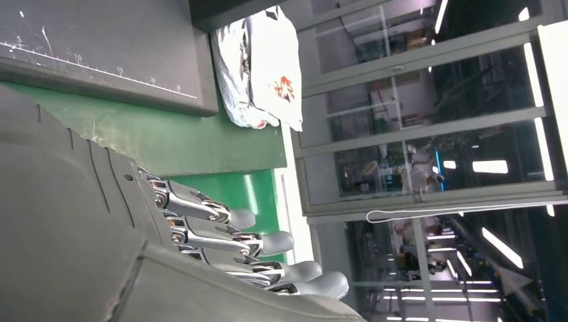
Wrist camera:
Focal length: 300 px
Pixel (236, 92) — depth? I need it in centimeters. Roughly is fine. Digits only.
57
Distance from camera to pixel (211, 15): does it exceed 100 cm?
no
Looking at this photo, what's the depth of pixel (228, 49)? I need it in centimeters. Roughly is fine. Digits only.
54
